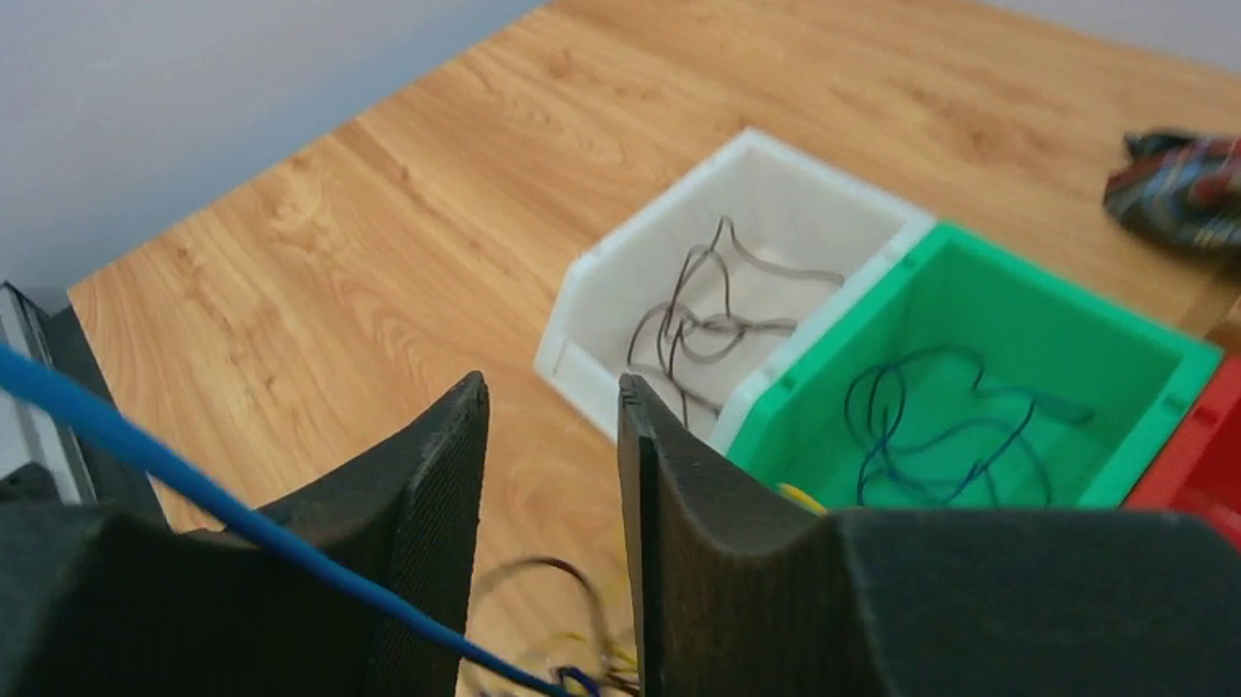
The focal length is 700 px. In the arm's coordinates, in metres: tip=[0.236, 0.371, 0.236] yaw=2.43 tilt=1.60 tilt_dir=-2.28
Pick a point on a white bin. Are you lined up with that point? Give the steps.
White bin: at (817, 222)
Where the gripper would land if it went straight down: (647, 671)
Offset right in the image ≈ 0.113 m
Offset up in the image ≈ 0.215 m
Image right, in the arm's axes = (cos(yaw), sin(yaw)) = (cos(2.43), sin(2.43)) = (-0.757, 0.653)
Image up, in the arm's axes = (-sin(yaw), cos(yaw)) = (-0.653, -0.757)
Move = offset right * image right + offset up * image up = 0.113 * (-0.757, 0.653) + 0.215 * (-0.653, -0.757) = (-0.226, -0.089) m
Goal = tip + move = (0.236, 0.371) + (-0.226, -0.089) = (0.010, 0.282) m
Distance to move = sqrt((-0.226)^2 + (-0.089)^2) = 0.243 m
Lined up (within 0.02 m)? 0.243 >= 0.02, so no
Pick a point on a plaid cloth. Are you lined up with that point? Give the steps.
Plaid cloth: at (1192, 195)
Where the gripper would land if it went straight down: (647, 671)
Offset right in the image ≈ 0.294 m
Offset up in the image ≈ 0.193 m
Image right, in the arm's axes = (cos(yaw), sin(yaw)) = (cos(2.43), sin(2.43)) = (-0.757, 0.653)
Image up, in the arm's axes = (-sin(yaw), cos(yaw)) = (-0.653, -0.757)
Move = offset right * image right + offset up * image up = 0.294 * (-0.757, 0.653) + 0.193 * (-0.653, -0.757) = (-0.349, 0.046) m
Goal = tip + move = (0.236, 0.371) + (-0.349, 0.046) = (-0.113, 0.417) m
Distance to move = sqrt((-0.349)^2 + 0.046^2) = 0.352 m
Lined up (within 0.02 m)? 0.352 >= 0.02, so no
